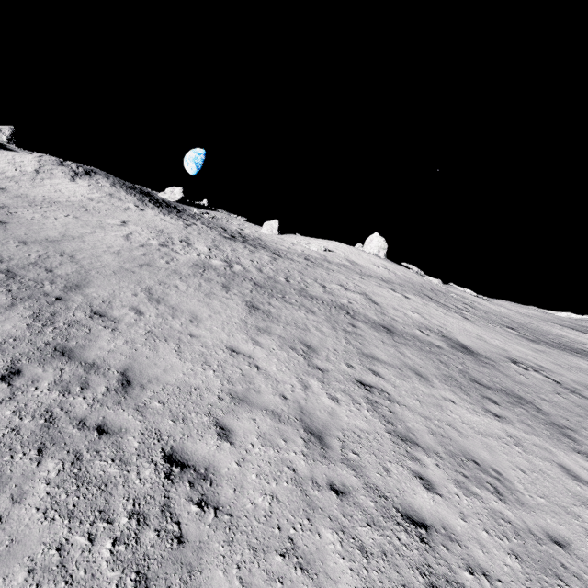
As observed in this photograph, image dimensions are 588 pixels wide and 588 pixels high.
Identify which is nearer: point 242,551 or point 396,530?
point 242,551

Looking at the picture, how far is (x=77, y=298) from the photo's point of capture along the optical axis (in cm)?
923

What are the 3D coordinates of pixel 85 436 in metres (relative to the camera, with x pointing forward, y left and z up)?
(4.77, 3.37, -2.32)

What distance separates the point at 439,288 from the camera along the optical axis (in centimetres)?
3391

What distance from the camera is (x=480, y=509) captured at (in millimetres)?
5555

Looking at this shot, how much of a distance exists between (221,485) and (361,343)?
8.50 meters

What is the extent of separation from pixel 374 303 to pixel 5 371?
17155mm

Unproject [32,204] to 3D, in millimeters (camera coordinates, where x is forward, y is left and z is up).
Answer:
(19094, 16976, 5818)

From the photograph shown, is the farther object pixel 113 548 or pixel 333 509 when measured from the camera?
pixel 333 509

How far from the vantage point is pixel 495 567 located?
14.9ft

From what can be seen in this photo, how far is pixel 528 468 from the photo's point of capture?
7.10m

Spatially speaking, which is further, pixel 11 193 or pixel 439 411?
pixel 11 193

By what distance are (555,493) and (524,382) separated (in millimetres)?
7042

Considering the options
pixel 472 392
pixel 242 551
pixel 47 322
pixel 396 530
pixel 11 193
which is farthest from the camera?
pixel 11 193

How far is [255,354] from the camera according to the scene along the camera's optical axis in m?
9.00

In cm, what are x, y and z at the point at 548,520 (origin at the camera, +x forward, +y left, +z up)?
(571, -496, -440)

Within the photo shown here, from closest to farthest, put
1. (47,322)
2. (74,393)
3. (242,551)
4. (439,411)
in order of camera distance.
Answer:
(242,551) → (74,393) → (47,322) → (439,411)

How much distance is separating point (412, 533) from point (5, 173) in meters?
36.6

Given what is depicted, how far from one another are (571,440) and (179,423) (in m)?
11.1

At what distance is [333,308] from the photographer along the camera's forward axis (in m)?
15.8

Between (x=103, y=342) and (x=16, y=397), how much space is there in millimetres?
2398

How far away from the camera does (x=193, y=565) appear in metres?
3.53

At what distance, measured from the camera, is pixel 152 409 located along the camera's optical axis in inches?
226
